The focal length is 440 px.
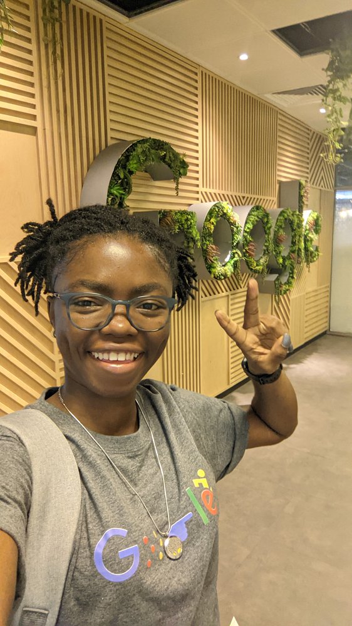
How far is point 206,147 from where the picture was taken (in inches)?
166

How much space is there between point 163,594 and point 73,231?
2.75 feet

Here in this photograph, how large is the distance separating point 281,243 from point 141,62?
8.52ft

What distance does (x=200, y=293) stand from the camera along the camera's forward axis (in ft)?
14.3

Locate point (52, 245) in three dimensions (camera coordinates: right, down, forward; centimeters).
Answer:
(-32, -18, 112)

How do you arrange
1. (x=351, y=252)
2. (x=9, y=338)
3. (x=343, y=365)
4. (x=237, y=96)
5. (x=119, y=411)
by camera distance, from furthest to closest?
(x=351, y=252), (x=343, y=365), (x=237, y=96), (x=9, y=338), (x=119, y=411)

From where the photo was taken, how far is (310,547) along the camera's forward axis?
2.63 metres

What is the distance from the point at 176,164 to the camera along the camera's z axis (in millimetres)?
3270

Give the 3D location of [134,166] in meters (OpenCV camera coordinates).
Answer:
(-0.27, -0.98, 2.91)

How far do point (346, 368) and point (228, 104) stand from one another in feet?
12.3

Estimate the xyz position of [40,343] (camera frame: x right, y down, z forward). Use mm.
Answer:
(-862, 197, 2770)

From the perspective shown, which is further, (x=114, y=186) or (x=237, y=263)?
(x=237, y=263)

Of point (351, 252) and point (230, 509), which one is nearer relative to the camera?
point (230, 509)

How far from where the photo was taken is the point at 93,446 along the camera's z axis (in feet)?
3.13

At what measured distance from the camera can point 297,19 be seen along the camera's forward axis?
3146 millimetres

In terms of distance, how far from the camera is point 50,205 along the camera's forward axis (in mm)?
1519

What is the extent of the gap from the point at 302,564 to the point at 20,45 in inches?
133

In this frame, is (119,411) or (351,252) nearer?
(119,411)

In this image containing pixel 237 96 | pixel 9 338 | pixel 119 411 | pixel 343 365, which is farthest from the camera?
pixel 343 365

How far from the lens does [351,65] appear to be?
3051 millimetres

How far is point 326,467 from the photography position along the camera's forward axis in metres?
3.54

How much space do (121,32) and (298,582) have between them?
12.3 ft

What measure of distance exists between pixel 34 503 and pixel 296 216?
5.14 m
